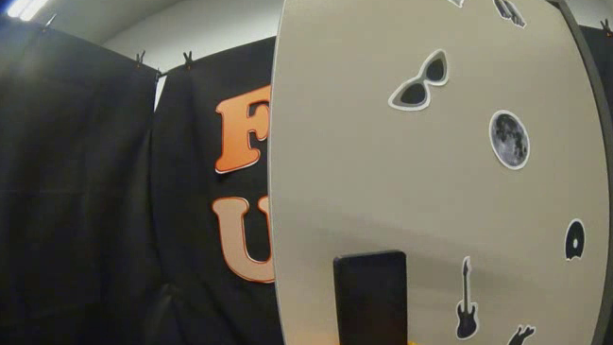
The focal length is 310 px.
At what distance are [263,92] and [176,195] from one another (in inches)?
20.32

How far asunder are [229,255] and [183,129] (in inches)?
22.22

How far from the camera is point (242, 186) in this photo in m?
0.98

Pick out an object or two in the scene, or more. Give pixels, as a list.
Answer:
- pale shoe cabinet door [372,177]
- dark upright handle [370,337]

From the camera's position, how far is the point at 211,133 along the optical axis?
3.540ft

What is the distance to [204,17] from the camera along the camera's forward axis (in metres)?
1.49

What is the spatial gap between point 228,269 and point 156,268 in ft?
0.97

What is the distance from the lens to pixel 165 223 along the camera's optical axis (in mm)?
1049

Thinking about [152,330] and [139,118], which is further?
[139,118]

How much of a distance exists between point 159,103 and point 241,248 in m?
0.77

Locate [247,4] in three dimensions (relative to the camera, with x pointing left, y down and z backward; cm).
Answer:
(36.8, -101.8, -139.3)

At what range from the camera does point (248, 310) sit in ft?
3.04

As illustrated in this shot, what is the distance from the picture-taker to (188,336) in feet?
3.12

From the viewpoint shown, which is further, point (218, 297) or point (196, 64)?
point (196, 64)

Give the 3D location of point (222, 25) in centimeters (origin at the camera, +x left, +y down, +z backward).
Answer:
(48.2, -88.2, -140.9)

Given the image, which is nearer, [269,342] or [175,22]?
[269,342]

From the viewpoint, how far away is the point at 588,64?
23.5cm

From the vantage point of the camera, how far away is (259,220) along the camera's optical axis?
94.1cm
